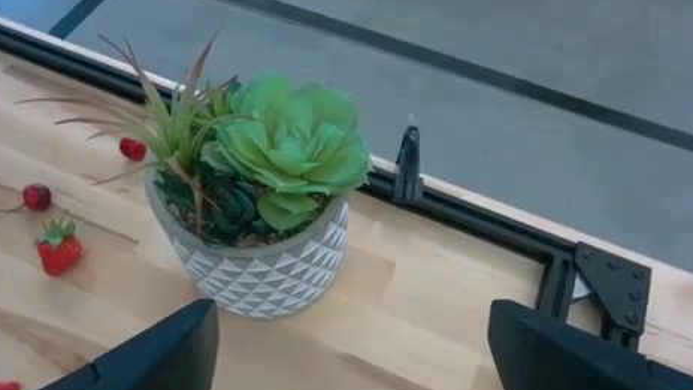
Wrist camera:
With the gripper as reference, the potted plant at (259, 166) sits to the left.
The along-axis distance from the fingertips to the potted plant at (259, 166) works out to 0.165 m.
